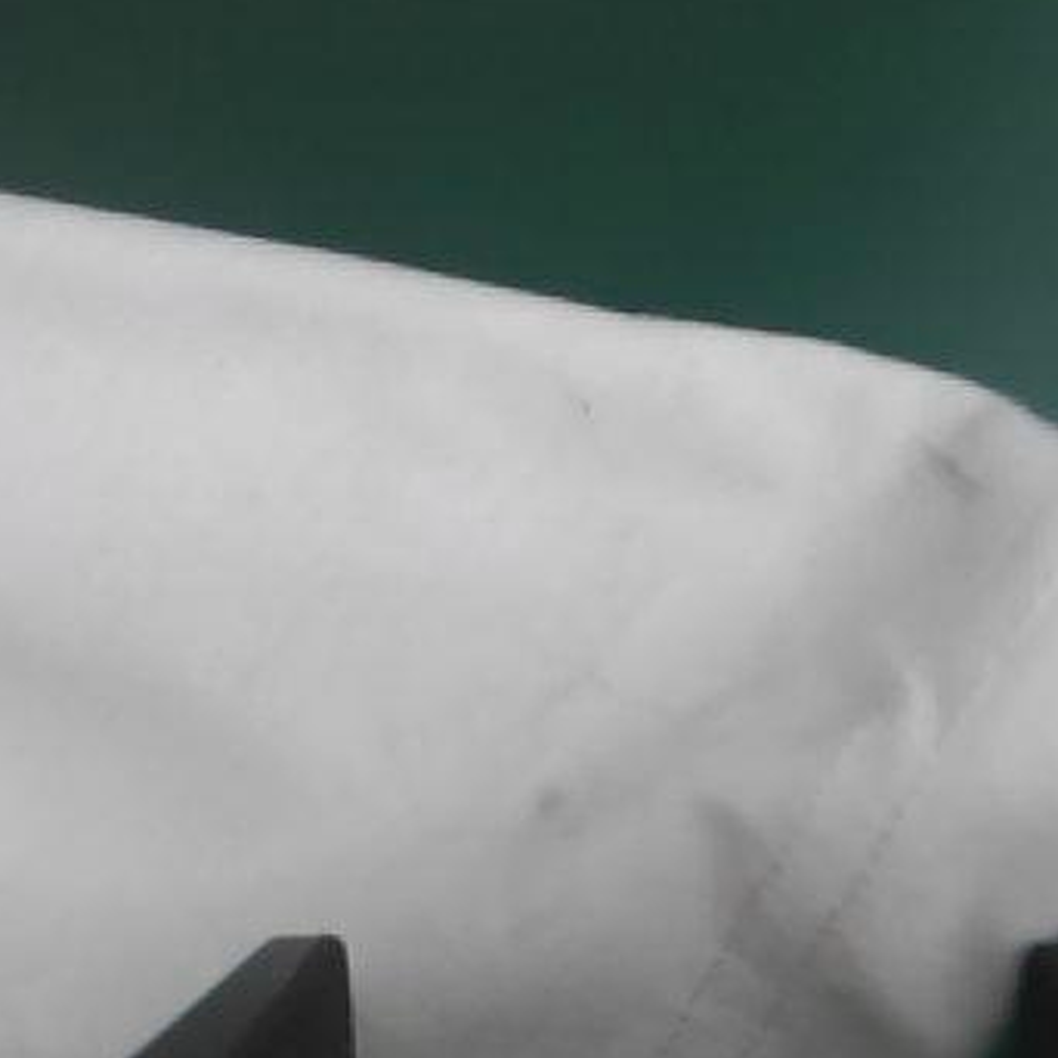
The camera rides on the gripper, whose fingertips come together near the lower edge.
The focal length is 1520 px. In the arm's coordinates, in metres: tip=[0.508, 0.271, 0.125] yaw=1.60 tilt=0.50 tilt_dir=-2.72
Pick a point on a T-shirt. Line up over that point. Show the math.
T-shirt: at (456, 663)
Spot straight below the gripper: (743, 998)
Offset right in the image ≈ -0.026 m
Offset up in the image ≈ 0.032 m
Image right, in the arm's axes = (cos(yaw), sin(yaw)) = (cos(1.60), sin(1.60)) = (-0.029, 1.000)
Image up, in the arm's axes = (-sin(yaw), cos(yaw)) = (-1.000, -0.029)
Move = offset right × image right + offset up × image up = -0.026 × (-0.029, 1.000) + 0.032 × (-1.000, -0.029) = (-0.031, -0.027) m
New position = tip + move = (0.508, 0.271) + (-0.031, -0.027) = (0.477, 0.244) m
Distance to move = √((-0.031)² + (-0.027)²) = 0.041 m
Already lined up (within 0.02 m)? 0.041 ≥ 0.02, so no
